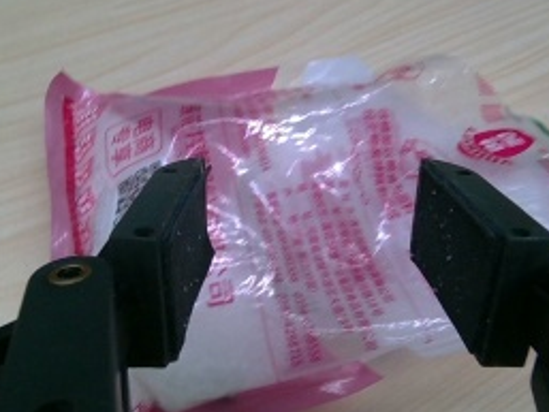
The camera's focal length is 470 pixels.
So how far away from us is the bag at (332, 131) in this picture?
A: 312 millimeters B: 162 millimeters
B
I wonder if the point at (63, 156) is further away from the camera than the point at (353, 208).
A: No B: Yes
B
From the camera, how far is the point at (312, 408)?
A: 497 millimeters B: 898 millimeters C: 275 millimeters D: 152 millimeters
D
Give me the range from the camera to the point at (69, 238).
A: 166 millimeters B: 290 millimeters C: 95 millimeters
A
